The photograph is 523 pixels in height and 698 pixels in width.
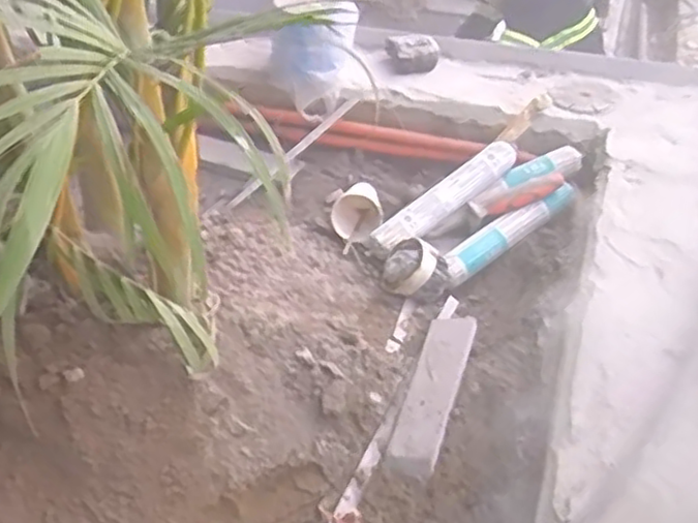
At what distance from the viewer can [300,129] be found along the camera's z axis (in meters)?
1.304

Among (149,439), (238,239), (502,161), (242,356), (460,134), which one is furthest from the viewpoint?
(460,134)

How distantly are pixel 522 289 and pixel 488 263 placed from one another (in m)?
0.083

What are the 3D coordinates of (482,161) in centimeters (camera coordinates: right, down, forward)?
(21.0, -15.7, 114.2)

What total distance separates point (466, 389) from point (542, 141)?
1.647 feet

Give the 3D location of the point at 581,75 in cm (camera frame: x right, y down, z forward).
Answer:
(42.0, -33.5, 131.7)

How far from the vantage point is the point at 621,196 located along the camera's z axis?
3.461 ft

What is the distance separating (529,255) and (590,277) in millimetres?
225

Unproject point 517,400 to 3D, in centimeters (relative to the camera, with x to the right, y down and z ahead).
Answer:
(19.5, 16.1, 83.6)

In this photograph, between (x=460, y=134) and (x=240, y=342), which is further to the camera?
(x=460, y=134)

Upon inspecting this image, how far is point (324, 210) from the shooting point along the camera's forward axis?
4.146ft

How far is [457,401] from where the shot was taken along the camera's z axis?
88.4 cm

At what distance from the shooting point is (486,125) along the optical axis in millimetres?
1236

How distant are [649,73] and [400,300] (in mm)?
655

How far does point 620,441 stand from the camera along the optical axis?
699mm

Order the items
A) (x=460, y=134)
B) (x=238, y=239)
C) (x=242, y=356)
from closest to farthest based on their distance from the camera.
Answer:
(x=242, y=356)
(x=238, y=239)
(x=460, y=134)

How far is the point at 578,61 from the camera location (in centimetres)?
133.3

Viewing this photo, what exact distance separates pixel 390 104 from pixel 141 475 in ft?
2.654

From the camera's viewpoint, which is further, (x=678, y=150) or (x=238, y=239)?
(x=678, y=150)

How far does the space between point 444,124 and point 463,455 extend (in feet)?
2.133

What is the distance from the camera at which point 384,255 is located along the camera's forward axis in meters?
1.102

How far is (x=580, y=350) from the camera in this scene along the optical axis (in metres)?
0.793

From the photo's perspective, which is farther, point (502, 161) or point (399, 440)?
point (502, 161)
